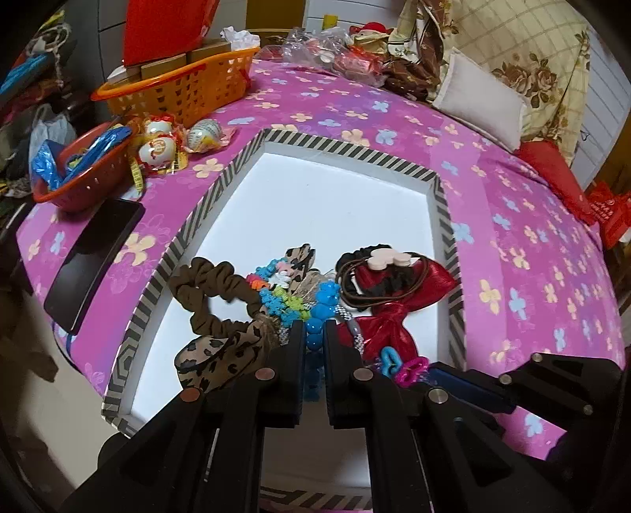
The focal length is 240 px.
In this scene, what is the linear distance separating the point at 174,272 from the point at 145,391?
0.096 m

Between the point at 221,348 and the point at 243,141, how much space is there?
295mm

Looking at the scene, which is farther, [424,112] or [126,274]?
[424,112]

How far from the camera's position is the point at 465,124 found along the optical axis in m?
0.668

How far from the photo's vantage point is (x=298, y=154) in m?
0.280

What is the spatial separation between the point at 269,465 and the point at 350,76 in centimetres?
95.9

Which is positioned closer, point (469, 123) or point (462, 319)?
point (462, 319)

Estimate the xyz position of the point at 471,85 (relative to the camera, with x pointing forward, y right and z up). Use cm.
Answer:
(60.1, 61.0, 70.4)

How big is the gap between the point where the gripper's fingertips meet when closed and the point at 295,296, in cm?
3.7

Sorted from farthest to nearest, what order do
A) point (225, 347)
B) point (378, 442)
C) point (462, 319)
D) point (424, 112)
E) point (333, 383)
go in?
point (424, 112)
point (462, 319)
point (225, 347)
point (333, 383)
point (378, 442)

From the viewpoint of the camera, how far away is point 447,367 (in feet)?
0.373

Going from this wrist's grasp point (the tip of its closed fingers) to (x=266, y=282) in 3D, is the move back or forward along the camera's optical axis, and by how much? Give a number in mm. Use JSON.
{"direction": "forward", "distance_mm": 41}

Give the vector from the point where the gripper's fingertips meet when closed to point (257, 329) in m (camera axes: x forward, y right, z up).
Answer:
(0.016, -0.037, -0.006)

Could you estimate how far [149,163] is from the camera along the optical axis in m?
0.228

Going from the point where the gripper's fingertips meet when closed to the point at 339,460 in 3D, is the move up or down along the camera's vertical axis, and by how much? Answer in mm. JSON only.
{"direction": "down", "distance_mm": 98}

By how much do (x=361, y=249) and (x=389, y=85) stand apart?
0.850 meters

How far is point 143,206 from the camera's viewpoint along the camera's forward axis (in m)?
0.220

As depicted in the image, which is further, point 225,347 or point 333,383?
point 225,347

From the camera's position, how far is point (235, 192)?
0.240 meters

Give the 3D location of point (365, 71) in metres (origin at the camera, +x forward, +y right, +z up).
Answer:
(0.635, 0.173, 0.675)

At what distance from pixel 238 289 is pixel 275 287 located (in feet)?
0.090

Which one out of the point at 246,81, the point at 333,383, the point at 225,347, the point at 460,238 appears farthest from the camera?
the point at 246,81

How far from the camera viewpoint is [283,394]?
73mm

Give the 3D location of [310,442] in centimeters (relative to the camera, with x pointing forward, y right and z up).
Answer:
(13.0, -0.4, -11.9)

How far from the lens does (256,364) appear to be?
13.2 centimetres

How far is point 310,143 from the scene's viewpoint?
0.268 m

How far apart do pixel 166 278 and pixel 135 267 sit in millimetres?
63
